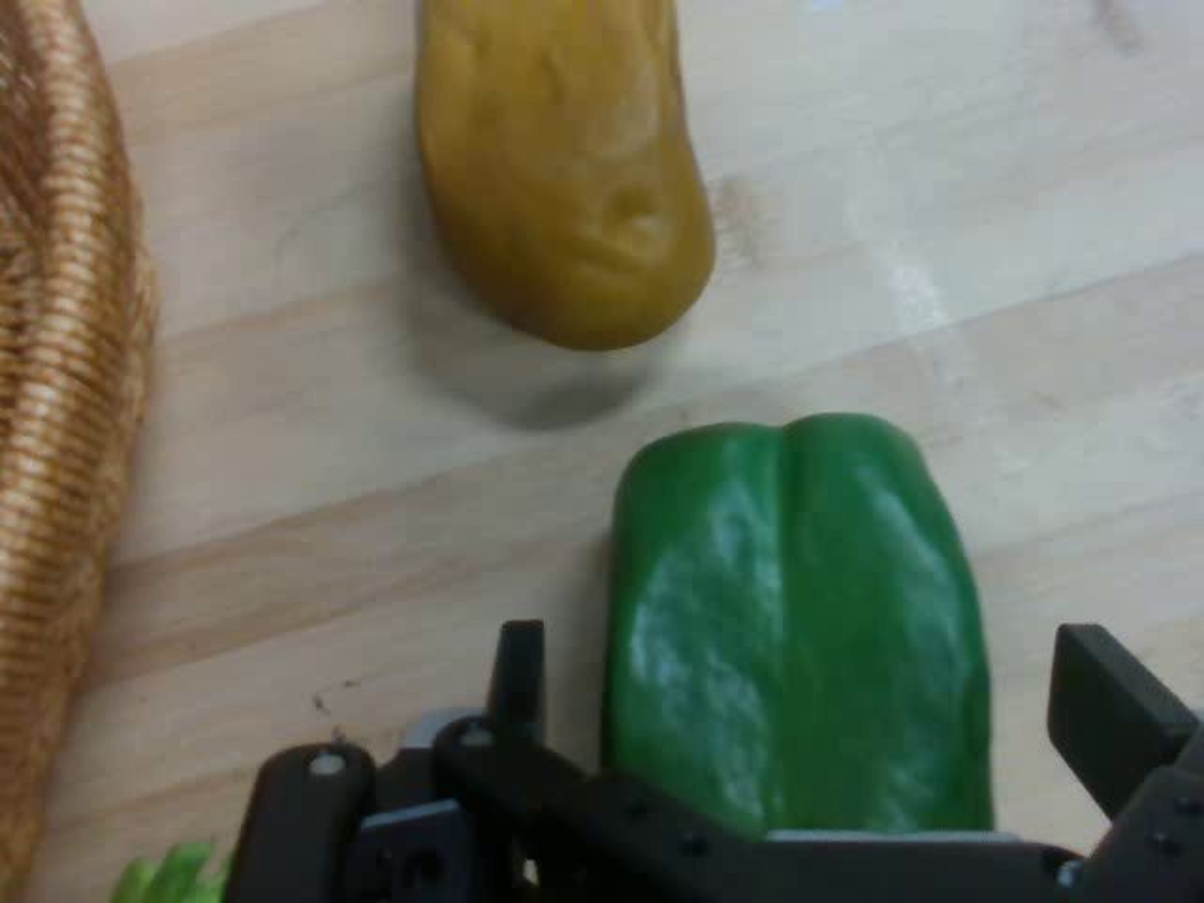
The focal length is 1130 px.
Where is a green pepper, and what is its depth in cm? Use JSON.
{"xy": [800, 685], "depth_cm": 17.5}
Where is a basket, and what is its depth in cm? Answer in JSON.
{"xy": [78, 305], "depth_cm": 17.3}
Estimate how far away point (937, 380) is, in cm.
24.2
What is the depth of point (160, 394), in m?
0.250
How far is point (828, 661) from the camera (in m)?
0.175
